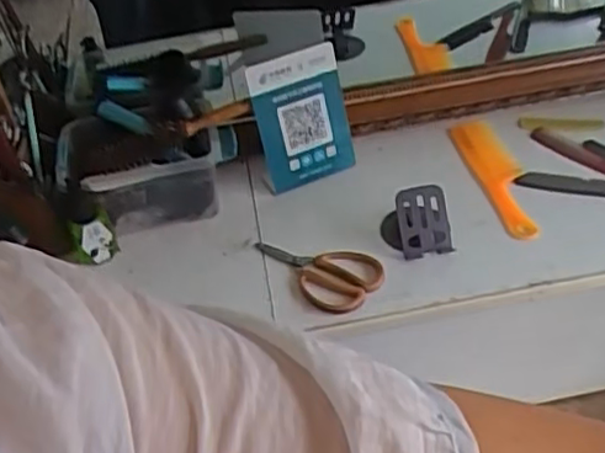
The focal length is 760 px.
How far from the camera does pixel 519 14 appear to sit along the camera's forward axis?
119.6cm

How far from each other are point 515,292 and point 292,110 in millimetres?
348

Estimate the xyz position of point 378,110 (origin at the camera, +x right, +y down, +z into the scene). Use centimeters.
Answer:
(10.3, -15.7, 101.7)

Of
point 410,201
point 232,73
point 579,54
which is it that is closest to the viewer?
point 410,201

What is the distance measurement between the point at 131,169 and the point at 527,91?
20.98 inches

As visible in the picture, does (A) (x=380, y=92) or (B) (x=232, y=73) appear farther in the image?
(B) (x=232, y=73)

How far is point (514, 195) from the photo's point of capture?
923 millimetres

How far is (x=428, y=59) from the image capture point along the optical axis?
1201mm

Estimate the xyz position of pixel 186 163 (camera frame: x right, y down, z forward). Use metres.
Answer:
(-0.134, -0.074, 0.887)

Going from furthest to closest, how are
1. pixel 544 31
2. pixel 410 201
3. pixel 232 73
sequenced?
pixel 544 31, pixel 232 73, pixel 410 201

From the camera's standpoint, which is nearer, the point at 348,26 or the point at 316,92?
the point at 316,92

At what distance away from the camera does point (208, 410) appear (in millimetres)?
203

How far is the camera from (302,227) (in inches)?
36.54

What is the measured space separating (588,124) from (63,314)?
36.84 inches

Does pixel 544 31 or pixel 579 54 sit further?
pixel 544 31

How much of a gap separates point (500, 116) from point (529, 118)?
0.04 m

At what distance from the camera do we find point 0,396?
0.17 meters

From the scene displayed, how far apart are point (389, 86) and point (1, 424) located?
0.89 meters

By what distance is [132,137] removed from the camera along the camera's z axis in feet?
3.06

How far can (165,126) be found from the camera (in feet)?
2.98

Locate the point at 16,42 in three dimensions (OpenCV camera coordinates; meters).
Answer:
(-0.379, -0.244, 1.021)

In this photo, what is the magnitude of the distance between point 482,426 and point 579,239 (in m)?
0.72

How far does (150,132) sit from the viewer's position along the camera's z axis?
92.0 centimetres
